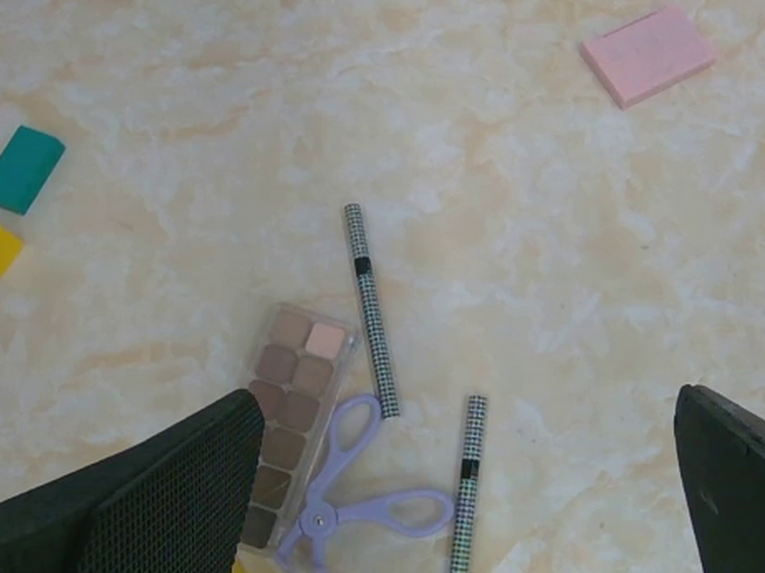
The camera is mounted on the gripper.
I'm trying to figure out which is closer to the gripper's fingertips, the palette at (297,368) or the teal block at (19,174). Which is it?
A: the teal block B: the palette
B
Which side is the teal block at (19,174) on compared to the lilac curler at (322,517) in the image, right or left?
A: right B: left
B
relative to the palette at (297,368), is the lilac curler at (322,517) down or up in the photo
A: down B: up
A
Would the fingertips overshoot the lilac curler at (322,517) if the gripper advanced 0.1 meters?
A: Yes B: No
A
